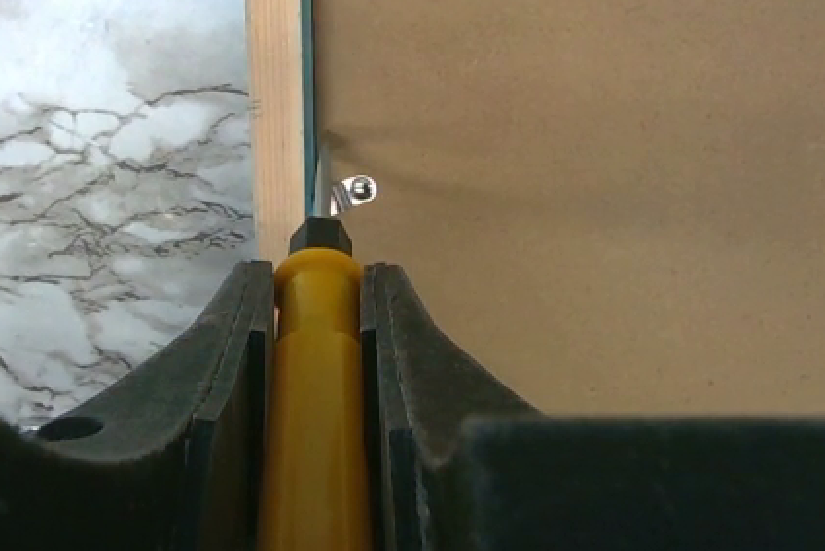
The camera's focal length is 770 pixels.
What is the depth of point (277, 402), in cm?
8.1
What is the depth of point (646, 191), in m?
0.200
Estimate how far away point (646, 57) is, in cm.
19.2
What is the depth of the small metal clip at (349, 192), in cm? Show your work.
Actual span ≈ 1.4 cm
Opposite edges: (328, 201), (374, 184)
Span in pixels = √((374 − 328)² + (201 − 184)²) = 49 px
Distance from the camera = focal length × actual span ÷ span in pixels = 770 × 1.4 ÷ 49 = 22.0 cm
